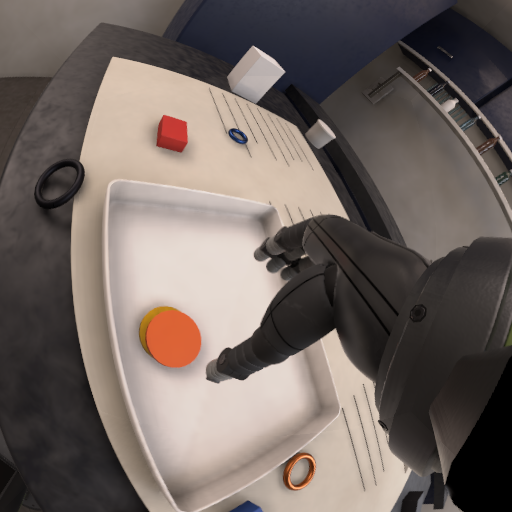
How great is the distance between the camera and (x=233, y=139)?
0.53 metres

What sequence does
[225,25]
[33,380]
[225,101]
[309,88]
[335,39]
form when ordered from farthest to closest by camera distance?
[309,88] → [335,39] → [225,25] → [225,101] → [33,380]

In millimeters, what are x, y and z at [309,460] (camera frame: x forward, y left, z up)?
(270, -90, -343)

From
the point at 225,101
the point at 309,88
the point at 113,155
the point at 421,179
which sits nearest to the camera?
the point at 113,155

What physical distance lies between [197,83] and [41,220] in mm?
638

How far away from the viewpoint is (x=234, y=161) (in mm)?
501

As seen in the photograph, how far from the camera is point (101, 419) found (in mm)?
161

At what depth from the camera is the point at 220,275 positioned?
34.0 cm

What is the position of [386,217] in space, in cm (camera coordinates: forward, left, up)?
(113.2, -73.0, 21.5)

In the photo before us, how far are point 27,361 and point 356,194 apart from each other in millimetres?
1351

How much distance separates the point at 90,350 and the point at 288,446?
28.6 cm

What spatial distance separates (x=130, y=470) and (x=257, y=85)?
1.13m

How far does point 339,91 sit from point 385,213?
1.99 meters

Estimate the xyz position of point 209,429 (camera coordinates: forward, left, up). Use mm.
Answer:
(223, 57, -214)

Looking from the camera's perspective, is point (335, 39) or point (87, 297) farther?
point (335, 39)

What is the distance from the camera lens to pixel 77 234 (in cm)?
22.8

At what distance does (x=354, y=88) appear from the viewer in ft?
6.51

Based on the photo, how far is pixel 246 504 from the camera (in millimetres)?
181

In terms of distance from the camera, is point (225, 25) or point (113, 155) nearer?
point (113, 155)

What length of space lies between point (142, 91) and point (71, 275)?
47.1 cm

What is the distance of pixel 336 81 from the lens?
141.2 cm

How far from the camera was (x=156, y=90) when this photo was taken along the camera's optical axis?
1.451 feet

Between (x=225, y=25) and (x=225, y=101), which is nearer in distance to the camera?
(x=225, y=101)
